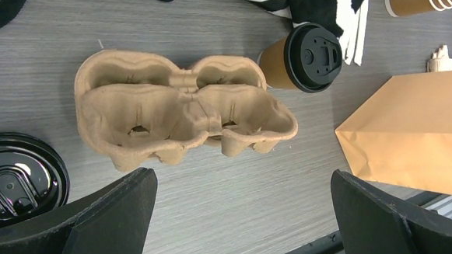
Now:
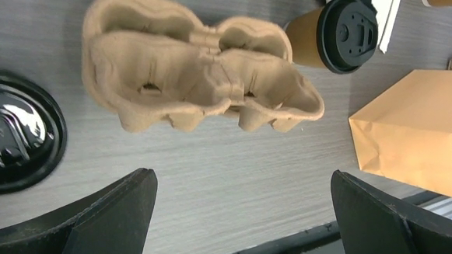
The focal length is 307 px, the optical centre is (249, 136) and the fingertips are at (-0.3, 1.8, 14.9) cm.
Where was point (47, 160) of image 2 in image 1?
[54, 205]
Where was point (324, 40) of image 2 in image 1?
[291, 66]
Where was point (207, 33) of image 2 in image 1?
[184, 75]
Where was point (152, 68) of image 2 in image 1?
[139, 113]
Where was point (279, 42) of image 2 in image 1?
[252, 72]
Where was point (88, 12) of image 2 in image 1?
[77, 72]
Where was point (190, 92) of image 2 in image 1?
[173, 129]
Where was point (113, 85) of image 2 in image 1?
[102, 134]
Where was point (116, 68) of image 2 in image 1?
[104, 119]
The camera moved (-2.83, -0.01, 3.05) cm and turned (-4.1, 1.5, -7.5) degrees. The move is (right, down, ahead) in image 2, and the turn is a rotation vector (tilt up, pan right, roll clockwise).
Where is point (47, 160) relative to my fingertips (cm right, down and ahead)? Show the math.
In image 1: (54, 205)
Lens distortion: small
Without the rotation = (54, 205) rotated by (4.1, -1.5, 7.5) degrees = (39, 157)
Parallax in x = 39 - 47 = -8 px, too small to triangulate
Depth by eye ≈ 23.4 cm
Right of the camera ≈ -15.6 cm
Down from the camera ≈ 1.8 cm
From the fingertips = (right, down, depth) - fingertips = (-15.6, 1.8, 23.4) - (-0.3, 1.8, 14.9) = (-15.3, 0.0, 8.5) cm
Between the fingers? no
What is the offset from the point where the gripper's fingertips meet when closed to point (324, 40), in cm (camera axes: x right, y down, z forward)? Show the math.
In image 1: (291, 66)
Lens distortion: small
Without the rotation = (291, 66) rotated by (4.1, -1.5, 7.5) degrees = (294, 49)
Parallax in x = 294 - 324 = -30 px
Pixels from centre = 294 - 249 = 45 px
Depth = (focal length * move right - pixels from centre * move ahead) / parallax = (307 * (-2.83) - 45 * 3.05) / (-30) = (-868.81 - 137.25) / (-30) = -1006.06 / (-30) = 33.5 cm
Right of the camera = (x - centre x) * depth / focal length = (324 - 249) * 33.5 / 307 = 8.2 cm
Down from the camera = (y - centre y) * depth / focal length = (40 - 136) * 33.5 / 307 = -10.5 cm
From the fingertips = (right, down, depth) - fingertips = (8.2, -10.5, 33.5) - (-0.3, 1.8, 14.9) = (8.5, -12.3, 18.6) cm
Between the fingers? no
